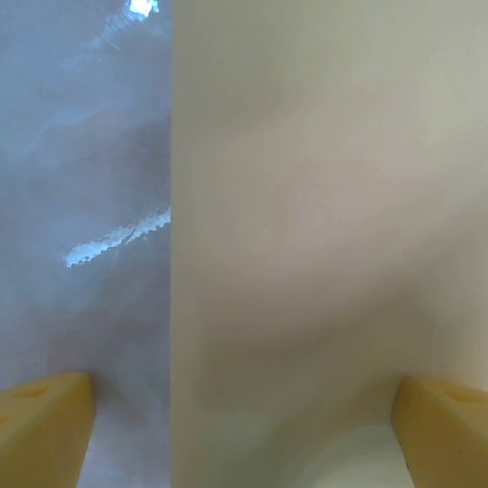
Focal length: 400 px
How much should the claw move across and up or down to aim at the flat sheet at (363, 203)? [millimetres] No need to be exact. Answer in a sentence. The horizontal and vertical correction to target the flat sheet at (363, 203) is 23mm right and 44mm up.
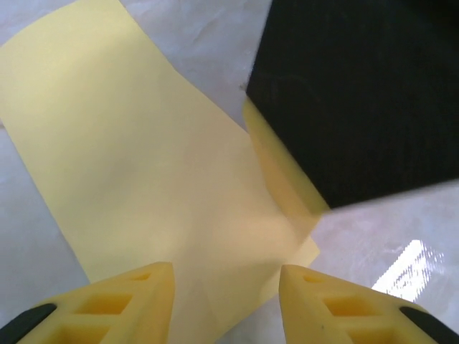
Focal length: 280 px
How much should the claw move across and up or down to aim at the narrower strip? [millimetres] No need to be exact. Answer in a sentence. The horizontal and vertical correction to target the narrower strip is 44mm left and 15mm up.
